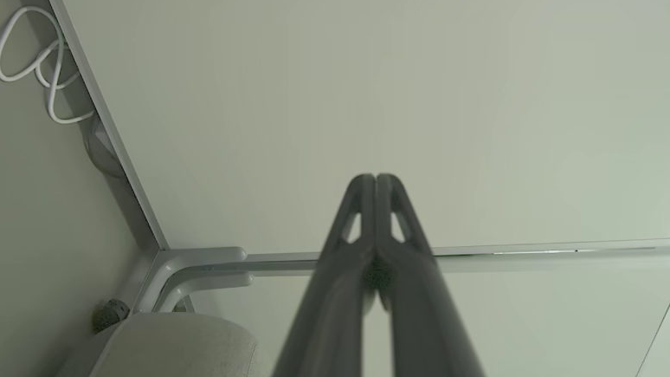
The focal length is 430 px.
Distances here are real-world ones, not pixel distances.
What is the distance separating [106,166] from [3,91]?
0.248 meters

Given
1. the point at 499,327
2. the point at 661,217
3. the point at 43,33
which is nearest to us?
the point at 43,33

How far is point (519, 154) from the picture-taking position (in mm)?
759

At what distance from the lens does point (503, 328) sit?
3.417 ft

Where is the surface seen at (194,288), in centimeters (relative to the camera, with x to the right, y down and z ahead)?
(-31.9, 22.7, 103.6)

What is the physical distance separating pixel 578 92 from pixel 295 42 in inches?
19.08

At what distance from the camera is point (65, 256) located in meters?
0.789

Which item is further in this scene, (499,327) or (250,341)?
(499,327)

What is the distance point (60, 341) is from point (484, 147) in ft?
2.653

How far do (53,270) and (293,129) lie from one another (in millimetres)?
462

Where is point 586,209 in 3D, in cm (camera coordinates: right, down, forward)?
(51.9, 4.5, 82.3)

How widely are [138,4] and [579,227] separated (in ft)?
3.007

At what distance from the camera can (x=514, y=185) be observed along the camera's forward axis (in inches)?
31.71

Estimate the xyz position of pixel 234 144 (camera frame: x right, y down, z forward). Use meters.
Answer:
(-0.182, -0.082, 0.799)

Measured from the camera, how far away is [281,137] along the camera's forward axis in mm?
782

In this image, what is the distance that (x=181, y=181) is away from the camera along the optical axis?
861 mm

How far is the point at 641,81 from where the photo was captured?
2.119 ft

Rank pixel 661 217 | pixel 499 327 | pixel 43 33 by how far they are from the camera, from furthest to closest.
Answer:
pixel 499 327 > pixel 661 217 > pixel 43 33

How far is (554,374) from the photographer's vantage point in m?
1.144

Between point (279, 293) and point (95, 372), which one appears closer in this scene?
point (95, 372)

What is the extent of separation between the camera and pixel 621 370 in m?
1.110

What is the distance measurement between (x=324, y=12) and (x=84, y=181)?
551 mm
